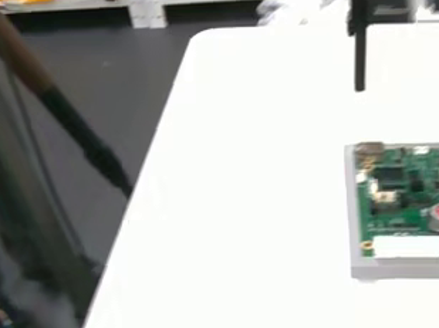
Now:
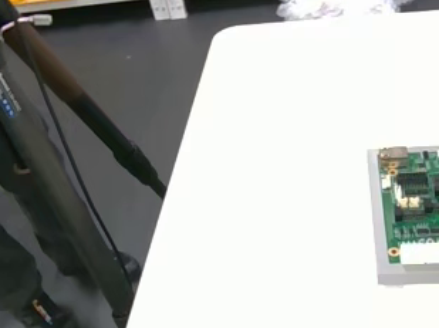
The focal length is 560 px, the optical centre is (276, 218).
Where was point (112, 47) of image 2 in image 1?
[89, 52]
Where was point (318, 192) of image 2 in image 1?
[292, 193]
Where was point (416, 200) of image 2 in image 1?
[392, 195]
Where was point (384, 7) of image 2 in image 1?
hidden
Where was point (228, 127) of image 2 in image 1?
[202, 126]
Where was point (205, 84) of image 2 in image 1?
[180, 84]
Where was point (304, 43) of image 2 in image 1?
[283, 48]
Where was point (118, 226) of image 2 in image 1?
[86, 231]
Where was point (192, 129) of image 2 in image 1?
[165, 127]
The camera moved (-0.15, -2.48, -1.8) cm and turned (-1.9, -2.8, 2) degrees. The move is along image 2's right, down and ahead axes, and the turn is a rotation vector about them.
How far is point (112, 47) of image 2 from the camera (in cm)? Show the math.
Same point in image 1: (89, 52)
Lens distortion: small
Corrected for the turn = (89, 52) rotated by (1.9, 2.8, -2) degrees = (111, 40)
Shift in y = 40 - 47 = -7 px, too small to triangulate
Depth by eye: about 249.5 cm
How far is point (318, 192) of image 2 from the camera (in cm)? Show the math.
Same point in image 1: (292, 193)
Lens distortion: small
Corrected for the turn = (292, 193) rotated by (1.9, 2.8, -2) degrees = (318, 173)
Shift in y = 173 - 192 = -19 px
Pixels from centre = 173 - 218 = -45 px
Depth = (focal length * move down - pixels from centre * move ahead) / shift = (560 * (-2.48) - (-45) * (-1.8)) / (-19) = (-1388.8 - 81) / (-19) = -1469.8 / (-19) = 77.4 cm
